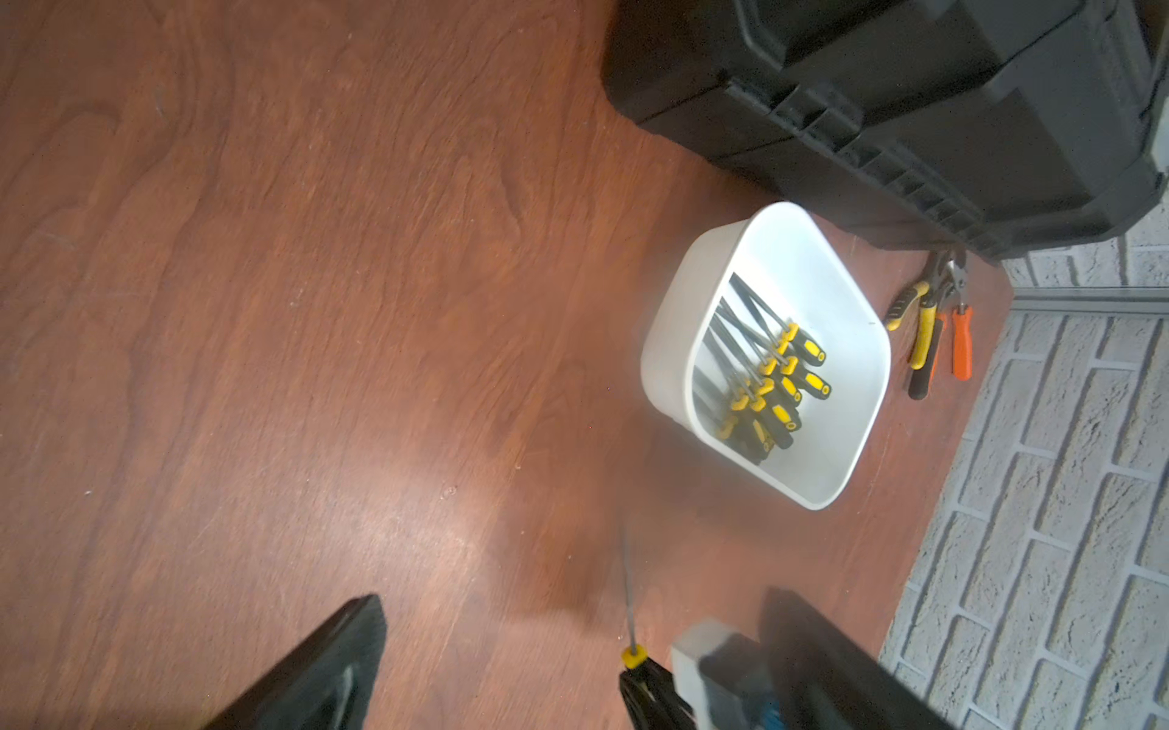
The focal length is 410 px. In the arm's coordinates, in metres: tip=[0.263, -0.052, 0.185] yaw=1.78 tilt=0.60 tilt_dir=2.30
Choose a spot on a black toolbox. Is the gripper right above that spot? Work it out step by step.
Black toolbox: pixel (939, 123)
Where the gripper would land: (425, 416)
Error right in the picture ≈ 0.246 m
Error up in the picture ≈ 0.150 m
Picture right, in the arm's axes = (cos(yaw), sin(yaw)) = (cos(1.78), sin(1.78)) = (-0.208, 0.978)
Picture up, in the arm's axes = (-sin(yaw), cos(yaw)) = (-0.978, -0.208)
Move = error right × picture right + error up × picture up = 0.246 × (-0.208, 0.978) + 0.150 × (-0.978, -0.208) = (-0.198, 0.209) m
Target = tip + move = (0.263, -0.052) + (-0.198, 0.209) = (0.065, 0.157) m
Distance to move = √((-0.198)² + 0.209²) = 0.288 m
Lined up (within 0.02 m)? 0.288 ≥ 0.02, so no
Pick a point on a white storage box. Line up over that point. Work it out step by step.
White storage box: pixel (773, 249)
Where the gripper would land: (425, 416)
Error right in the picture ≈ 0.268 m
Error up in the picture ≈ 0.099 m
Picture right, in the arm's axes = (cos(yaw), sin(yaw)) = (cos(1.78), sin(1.78)) = (-0.208, 0.978)
Picture up, in the arm's axes = (-sin(yaw), cos(yaw)) = (-0.978, -0.208)
Move = error right × picture right + error up × picture up = 0.268 × (-0.208, 0.978) + 0.099 × (-0.978, -0.208) = (-0.153, 0.242) m
Target = tip + move = (0.263, -0.052) + (-0.153, 0.242) = (0.110, 0.190) m
Distance to move = √((-0.153)² + 0.242²) = 0.286 m
Lined up before moving (within 0.02 m)? 0.286 ≥ 0.02, so no
